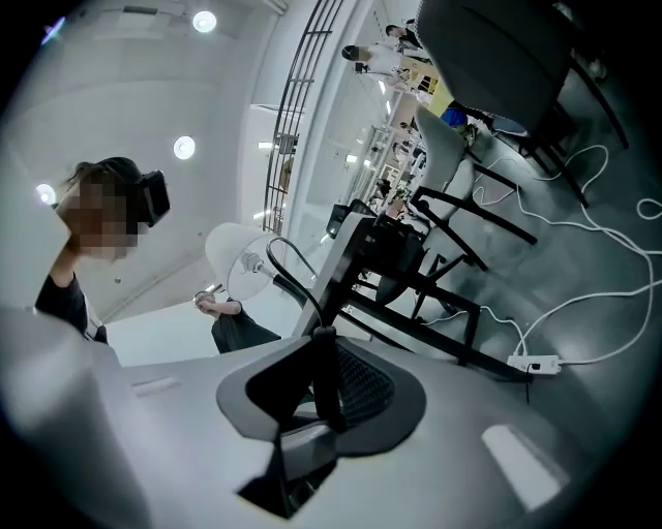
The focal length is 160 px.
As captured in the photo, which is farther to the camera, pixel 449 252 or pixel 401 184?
pixel 401 184

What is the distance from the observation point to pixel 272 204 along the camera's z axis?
4096 mm

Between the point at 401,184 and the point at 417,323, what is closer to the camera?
the point at 417,323

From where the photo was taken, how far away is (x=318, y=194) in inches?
147.29

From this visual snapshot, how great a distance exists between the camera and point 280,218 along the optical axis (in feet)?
13.76

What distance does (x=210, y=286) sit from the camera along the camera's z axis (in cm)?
535.7

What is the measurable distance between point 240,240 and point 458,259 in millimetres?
1222

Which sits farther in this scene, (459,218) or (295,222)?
(295,222)

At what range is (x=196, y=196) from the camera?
3.45 meters

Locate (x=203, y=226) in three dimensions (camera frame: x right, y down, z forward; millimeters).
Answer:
(-3965, -1117, 4137)

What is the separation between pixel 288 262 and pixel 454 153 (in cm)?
459.4

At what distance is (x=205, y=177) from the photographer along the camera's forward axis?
3.33m

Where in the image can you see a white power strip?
[533,365]

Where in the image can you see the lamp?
[237,260]

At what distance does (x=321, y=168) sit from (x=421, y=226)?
2537mm

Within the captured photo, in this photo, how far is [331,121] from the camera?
2459mm

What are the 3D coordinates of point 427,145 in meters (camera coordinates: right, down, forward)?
(0.396, -0.469, 0.480)

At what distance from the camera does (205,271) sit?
4944 millimetres

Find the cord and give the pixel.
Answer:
[280, 268]

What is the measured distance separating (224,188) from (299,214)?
268.1cm
